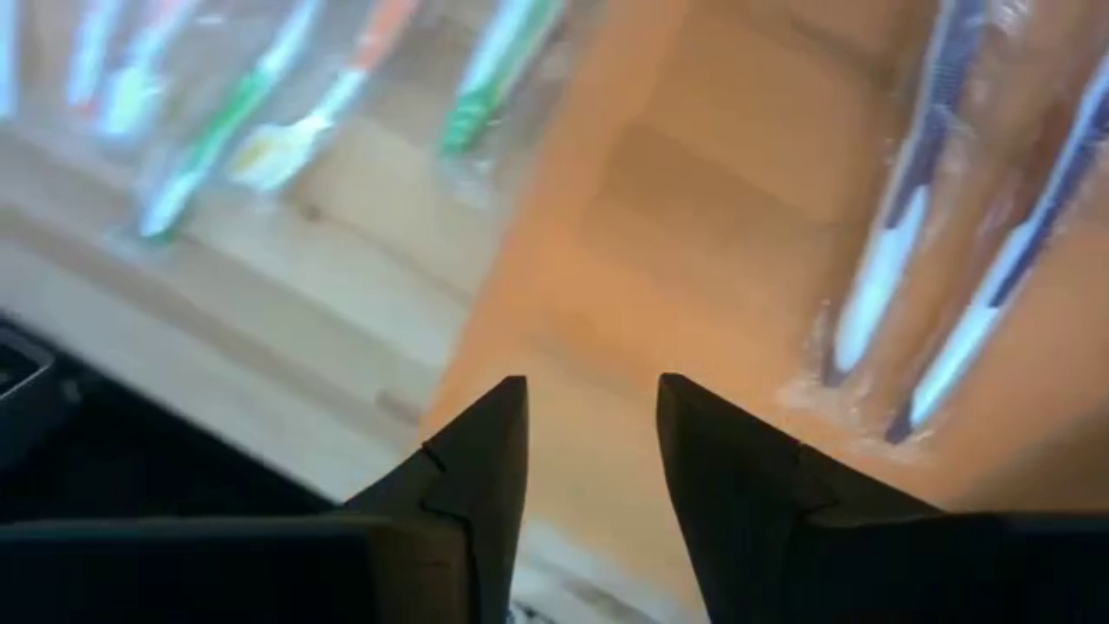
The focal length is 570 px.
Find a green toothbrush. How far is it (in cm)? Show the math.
Position in the image: (532, 28)
Opposite edges: (473, 56), (515, 84)
Size in pixels = √((515 − 473)² + (84 − 56)²) = 50 px
True size ≈ 1.4 cm
Distance = focal length × true size ÷ size in pixels = 570 × 1.4 ÷ 50 = 16.0 cm
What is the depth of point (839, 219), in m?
0.156
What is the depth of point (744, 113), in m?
0.150
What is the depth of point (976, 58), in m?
0.128
